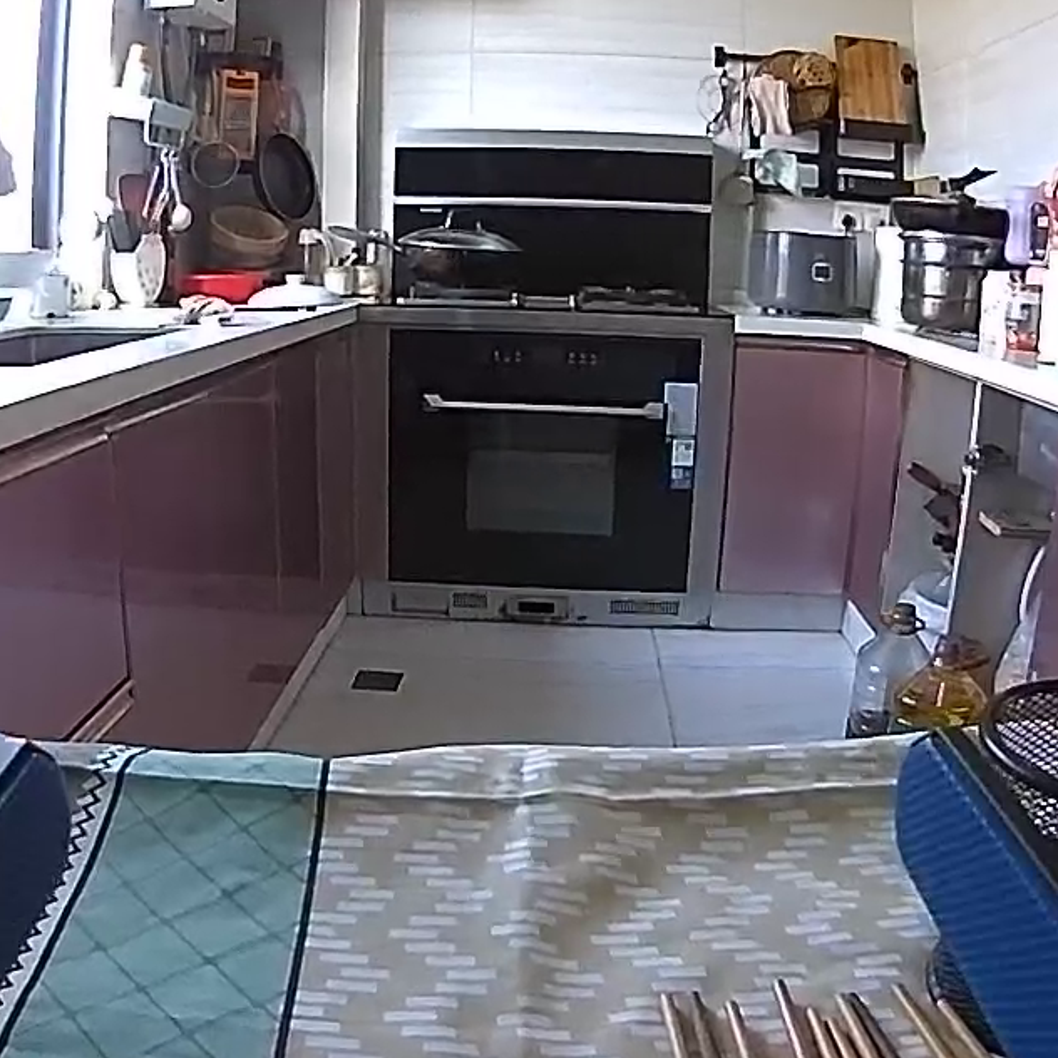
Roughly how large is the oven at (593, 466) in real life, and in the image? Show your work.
Actual size ≈ 80.6 cm
Opposite edges: (387, 458), (721, 471)
Apparent size = √((721 − 387)² + (471 − 458)²) = 334 px
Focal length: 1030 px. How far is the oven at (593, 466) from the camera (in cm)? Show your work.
Depth = focal length × actual size ÷ apparent size = 1030 × 80.6 ÷ 334 = 248.6 cm
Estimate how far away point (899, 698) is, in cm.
163.2
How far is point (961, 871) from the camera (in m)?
0.090
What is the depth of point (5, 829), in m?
0.091
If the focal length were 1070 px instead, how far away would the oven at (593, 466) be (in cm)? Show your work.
Depth = focal length × actual size ÷ apparent size = 1070 × 80.6 ÷ 334 = 258.2 cm
